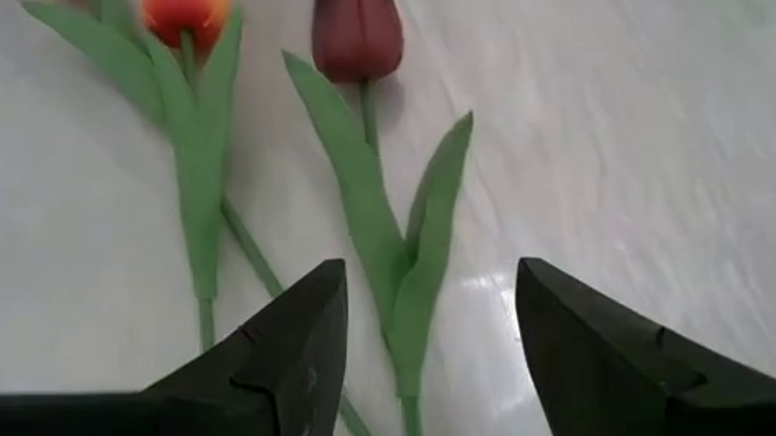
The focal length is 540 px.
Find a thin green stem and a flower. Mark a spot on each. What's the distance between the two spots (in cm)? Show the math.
Thin green stem: at (410, 402), depth ≈ 17.2 cm
Flower: at (359, 35), depth ≈ 19.6 cm
Difference in the image plane ≈ 12.6 cm
Depth difference = 19.6 - 17.2 = 2.4 cm
Straight-line distance = sqrt(difference in the image plane^2 + depth difference^2) = sqrt(12.6^2 + 2.4^2) = 12.8 cm
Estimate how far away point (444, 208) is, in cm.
19.8
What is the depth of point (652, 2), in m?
0.231
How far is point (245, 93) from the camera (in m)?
0.226
